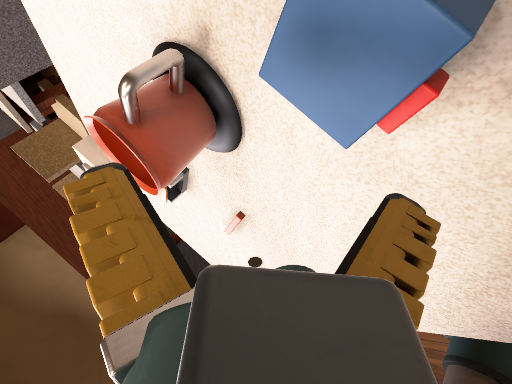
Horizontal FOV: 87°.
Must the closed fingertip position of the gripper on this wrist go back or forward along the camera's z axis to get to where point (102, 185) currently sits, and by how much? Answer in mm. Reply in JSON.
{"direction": "back", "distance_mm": 28}

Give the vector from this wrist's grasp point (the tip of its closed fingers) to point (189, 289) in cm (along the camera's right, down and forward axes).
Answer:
(-2.0, 2.4, -5.2)

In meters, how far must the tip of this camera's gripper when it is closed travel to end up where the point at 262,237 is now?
0.478

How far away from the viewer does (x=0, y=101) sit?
2535 millimetres

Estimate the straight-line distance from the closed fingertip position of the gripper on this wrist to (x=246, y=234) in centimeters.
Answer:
52.9

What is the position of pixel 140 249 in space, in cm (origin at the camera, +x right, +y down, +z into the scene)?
(-3.6, 1.8, 8.4)

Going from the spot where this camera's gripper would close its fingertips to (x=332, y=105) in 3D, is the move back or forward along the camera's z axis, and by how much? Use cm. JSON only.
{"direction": "forward", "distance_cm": 5.6}

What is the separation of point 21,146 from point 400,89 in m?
2.830

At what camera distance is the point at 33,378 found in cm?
311.8

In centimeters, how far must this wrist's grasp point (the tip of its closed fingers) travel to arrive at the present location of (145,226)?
5.5

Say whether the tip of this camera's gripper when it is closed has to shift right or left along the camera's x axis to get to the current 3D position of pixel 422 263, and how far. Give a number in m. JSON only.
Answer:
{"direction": "right", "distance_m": 0.058}

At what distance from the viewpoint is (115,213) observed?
9.2cm

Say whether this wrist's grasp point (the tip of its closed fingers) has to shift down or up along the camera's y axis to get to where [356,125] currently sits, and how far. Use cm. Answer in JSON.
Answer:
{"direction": "up", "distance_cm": 5.0}

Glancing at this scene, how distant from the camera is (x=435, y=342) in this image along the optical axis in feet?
6.781

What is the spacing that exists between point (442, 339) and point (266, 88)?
2465mm

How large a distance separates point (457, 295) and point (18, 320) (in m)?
4.518

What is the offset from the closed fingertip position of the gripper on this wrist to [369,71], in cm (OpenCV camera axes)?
(6.4, -7.4, 2.5)

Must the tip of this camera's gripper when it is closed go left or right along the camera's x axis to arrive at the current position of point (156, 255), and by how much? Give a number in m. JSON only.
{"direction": "left", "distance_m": 0.031}

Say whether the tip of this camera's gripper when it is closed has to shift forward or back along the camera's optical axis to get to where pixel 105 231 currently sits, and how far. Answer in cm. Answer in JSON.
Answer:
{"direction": "back", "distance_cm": 4.0}

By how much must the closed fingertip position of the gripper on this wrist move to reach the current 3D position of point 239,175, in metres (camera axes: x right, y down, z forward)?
(-0.029, -0.033, 0.333)
